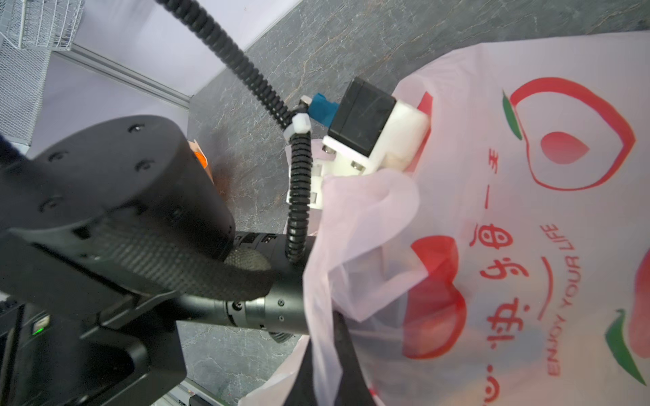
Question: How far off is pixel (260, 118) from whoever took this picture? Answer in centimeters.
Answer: I'd say 46.4 cm.

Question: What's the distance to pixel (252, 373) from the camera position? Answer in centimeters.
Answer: The depth is 38.4 cm.

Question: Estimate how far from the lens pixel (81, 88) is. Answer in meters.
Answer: Somewhere near 0.568 m.

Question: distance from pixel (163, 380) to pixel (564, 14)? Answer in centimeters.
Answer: It comes to 39.6 cm.

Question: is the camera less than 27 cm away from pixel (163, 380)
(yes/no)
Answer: Yes.

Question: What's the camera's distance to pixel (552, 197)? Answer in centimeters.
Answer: Somewhere near 18.1 cm.

